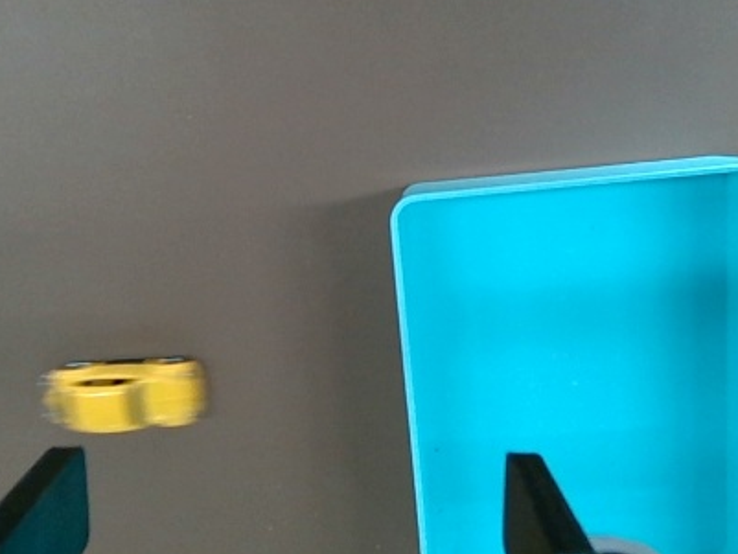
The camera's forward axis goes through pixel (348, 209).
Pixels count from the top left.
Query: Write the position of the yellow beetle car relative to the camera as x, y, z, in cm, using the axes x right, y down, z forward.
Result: [-15.6, 13.2, 49.9]
